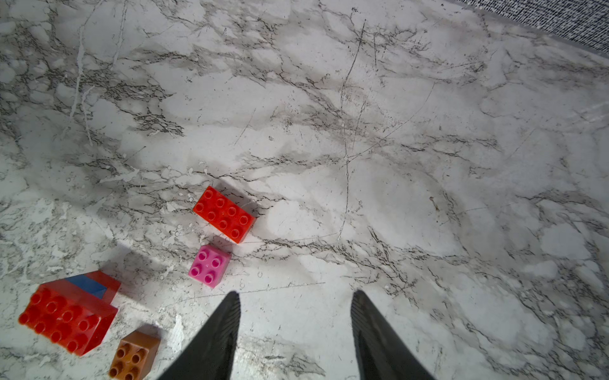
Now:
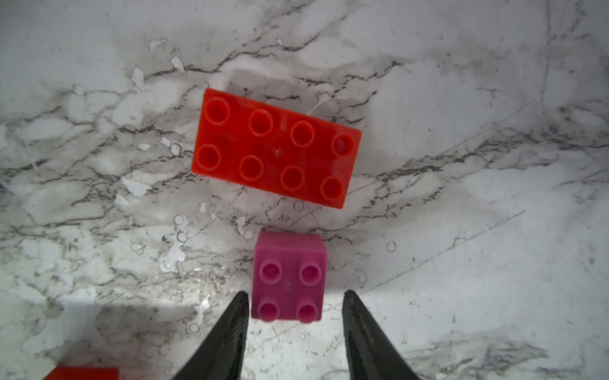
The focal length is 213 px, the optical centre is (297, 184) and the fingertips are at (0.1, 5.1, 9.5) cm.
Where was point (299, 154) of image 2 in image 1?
[228, 218]
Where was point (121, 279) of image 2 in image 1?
[145, 241]
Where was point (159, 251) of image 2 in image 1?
[165, 236]
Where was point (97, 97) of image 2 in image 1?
[173, 172]
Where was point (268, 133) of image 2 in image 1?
[221, 207]
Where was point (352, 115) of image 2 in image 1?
[261, 211]
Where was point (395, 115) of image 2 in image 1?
[277, 217]
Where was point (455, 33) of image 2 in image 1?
[309, 195]
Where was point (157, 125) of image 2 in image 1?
[189, 188]
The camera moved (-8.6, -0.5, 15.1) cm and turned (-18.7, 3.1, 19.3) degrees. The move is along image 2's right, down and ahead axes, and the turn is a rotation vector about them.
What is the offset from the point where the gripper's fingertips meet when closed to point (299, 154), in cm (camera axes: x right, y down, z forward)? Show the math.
Same point in image 1: (228, 218)
Lens distortion: small
With the camera's turn undone = (228, 218) rotated by (18.7, -3.1, -19.3) degrees = (220, 172)
Shift in x = 220 - 299 = -79 px
Pixels from centre = 220 - 297 = -77 px
Depth = (focal length · move right - pixels from centre · move ahead) / shift = (213 · (-8.6) - (-77) · 15.1) / (-79) = (-1831.8 - (-1162.7)) / (-79) = -669.1 / (-79) = 8.5 cm
Right of the camera = (x - centre x) · depth / focal length = (299 - 297) · 8.5 / 213 = 0.1 cm
Down from the camera = (y - centre y) · depth / focal length = (154 - 184) · 8.5 / 213 = -1.2 cm
Offset = (right, down, depth) - fingertips = (0.1, -1.2, 8.5) - (0.1, 5.1, 9.5) = (0.0, -6.3, -1.0) cm
Would closing now pinch that exact spot? no
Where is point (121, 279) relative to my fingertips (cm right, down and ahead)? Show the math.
Same point in image 1: (145, 241)
Lens distortion: small
With the camera's turn undone = (145, 241) rotated by (18.7, -3.1, -19.3) degrees = (154, 219)
Shift in y = 219 - 279 = -60 px
Pixels from centre = 219 - 184 = 35 px
Depth = (focal length · move down - pixels from centre · move ahead) / shift = (213 · (-0.5) - 35 · 15.1) / (-60) = (-106.5 - 528.5) / (-60) = -635 / (-60) = 10.6 cm
Right of the camera ≈ -8.7 cm
Down from the camera ≈ 4.4 cm
Offset = (right, down, depth) - fingertips = (-8.7, 4.4, 10.6) - (0.1, 5.1, 9.5) = (-8.8, -0.7, 1.1) cm
Would closing now pinch that exact spot? no
